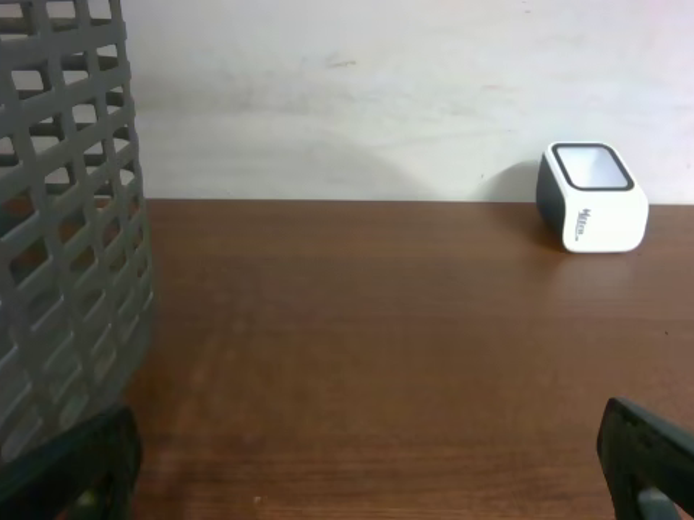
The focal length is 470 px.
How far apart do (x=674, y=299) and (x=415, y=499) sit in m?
0.32

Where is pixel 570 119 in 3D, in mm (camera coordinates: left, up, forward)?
(-277, 175, 564)

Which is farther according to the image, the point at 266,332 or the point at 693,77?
the point at 693,77

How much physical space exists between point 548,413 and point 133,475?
0.28 m

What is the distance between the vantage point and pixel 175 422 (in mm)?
315

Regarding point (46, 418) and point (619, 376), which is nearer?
point (46, 418)

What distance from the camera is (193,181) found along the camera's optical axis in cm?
63.7

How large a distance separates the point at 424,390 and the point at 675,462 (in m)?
0.27

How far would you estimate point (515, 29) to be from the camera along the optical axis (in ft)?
1.71

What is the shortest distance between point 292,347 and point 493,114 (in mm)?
386

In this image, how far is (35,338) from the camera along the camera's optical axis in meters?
0.21

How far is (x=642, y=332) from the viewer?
14.87 inches

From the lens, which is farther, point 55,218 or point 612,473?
point 55,218

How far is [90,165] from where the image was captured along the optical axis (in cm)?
26.4

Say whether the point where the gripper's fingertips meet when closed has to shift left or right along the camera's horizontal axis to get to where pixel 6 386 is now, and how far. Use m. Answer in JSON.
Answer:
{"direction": "left", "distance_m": 0.143}

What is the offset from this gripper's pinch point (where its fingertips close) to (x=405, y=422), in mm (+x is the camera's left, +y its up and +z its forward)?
(-35, -74, 213)

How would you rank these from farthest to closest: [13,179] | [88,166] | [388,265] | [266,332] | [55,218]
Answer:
[388,265], [266,332], [88,166], [55,218], [13,179]

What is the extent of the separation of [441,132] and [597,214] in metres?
0.21

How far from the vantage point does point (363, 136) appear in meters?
0.59

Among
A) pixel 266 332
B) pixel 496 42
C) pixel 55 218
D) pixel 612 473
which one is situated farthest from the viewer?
pixel 496 42

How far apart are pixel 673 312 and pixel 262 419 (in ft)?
1.19

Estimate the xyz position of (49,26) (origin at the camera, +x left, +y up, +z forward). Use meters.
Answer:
(0.129, 0.102, 0.210)

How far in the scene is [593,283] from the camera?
0.44 m

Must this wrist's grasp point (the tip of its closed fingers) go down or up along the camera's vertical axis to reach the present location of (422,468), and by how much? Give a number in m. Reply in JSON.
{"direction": "down", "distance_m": 0.091}

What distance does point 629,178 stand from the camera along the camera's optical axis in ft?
1.61

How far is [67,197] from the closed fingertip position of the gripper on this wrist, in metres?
0.20

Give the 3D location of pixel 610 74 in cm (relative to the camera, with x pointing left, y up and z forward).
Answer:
(-31.3, 22.1, 53.6)
